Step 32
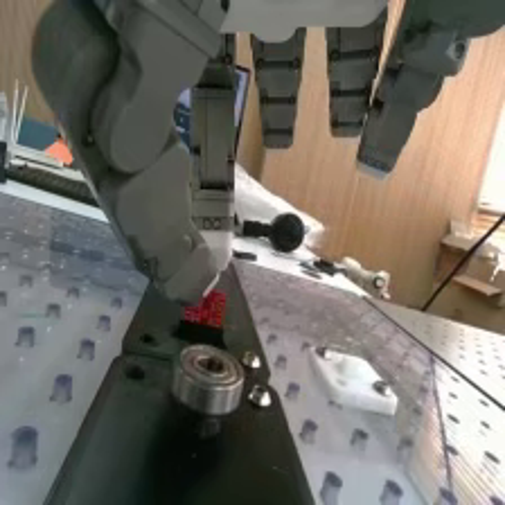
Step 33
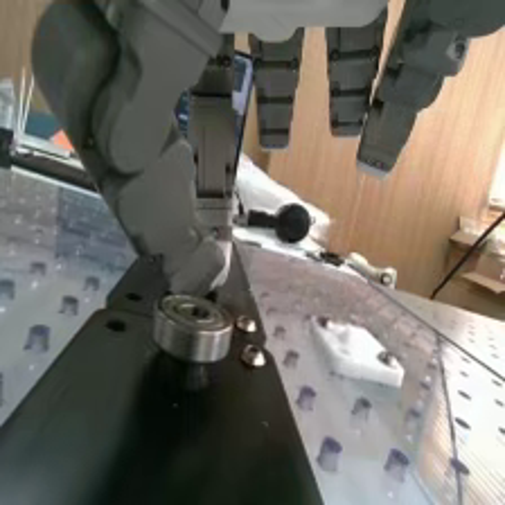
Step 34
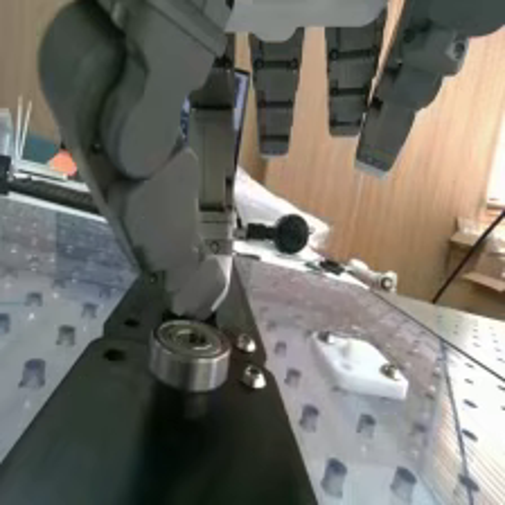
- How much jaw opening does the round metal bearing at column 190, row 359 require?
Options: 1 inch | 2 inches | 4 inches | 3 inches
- 1 inch
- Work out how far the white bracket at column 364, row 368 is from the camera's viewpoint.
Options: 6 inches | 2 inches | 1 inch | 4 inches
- 6 inches
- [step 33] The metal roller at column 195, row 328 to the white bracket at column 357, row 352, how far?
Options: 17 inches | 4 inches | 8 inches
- 4 inches
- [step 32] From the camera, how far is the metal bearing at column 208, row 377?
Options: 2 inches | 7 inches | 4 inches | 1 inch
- 4 inches
